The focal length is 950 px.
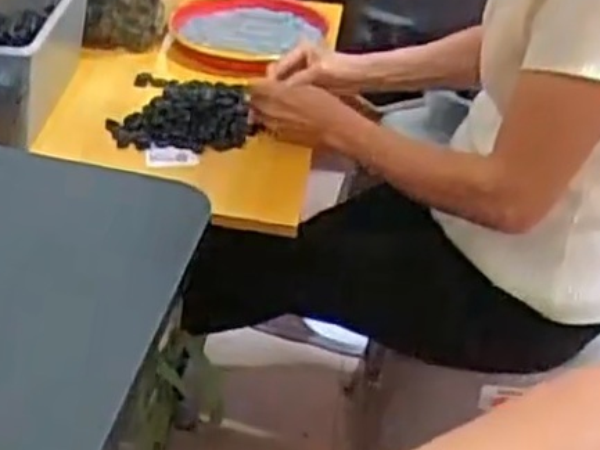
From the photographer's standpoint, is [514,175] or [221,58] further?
[221,58]

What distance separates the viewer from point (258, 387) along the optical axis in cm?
139.6

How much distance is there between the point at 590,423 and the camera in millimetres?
379

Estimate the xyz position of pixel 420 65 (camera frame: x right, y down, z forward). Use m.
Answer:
(0.138, -0.192, 1.196)

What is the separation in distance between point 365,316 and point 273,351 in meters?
0.360

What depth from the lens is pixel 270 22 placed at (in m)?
1.337

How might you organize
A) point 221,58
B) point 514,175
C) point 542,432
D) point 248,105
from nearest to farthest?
point 542,432 < point 514,175 < point 248,105 < point 221,58

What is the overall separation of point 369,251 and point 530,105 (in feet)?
0.948

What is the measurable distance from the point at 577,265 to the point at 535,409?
2.196ft

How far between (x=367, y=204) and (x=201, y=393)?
0.432 metres

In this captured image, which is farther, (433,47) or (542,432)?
(433,47)

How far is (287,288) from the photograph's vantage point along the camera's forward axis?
3.769ft

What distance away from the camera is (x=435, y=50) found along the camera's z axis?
118.9 centimetres

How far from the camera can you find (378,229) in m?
1.110

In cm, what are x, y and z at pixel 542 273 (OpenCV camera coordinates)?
(23.9, 4.9, 104.1)

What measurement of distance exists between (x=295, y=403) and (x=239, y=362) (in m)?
0.132

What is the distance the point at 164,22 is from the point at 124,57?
0.301 feet

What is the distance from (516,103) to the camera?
91.2 centimetres

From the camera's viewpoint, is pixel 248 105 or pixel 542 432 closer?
pixel 542 432

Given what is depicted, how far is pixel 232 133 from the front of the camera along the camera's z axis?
1.104 meters

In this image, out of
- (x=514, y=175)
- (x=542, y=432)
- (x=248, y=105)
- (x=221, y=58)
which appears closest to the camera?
(x=542, y=432)

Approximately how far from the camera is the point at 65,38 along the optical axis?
1270mm

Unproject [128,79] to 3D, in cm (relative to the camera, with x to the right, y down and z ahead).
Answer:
(-21.7, -18.5, 118.7)
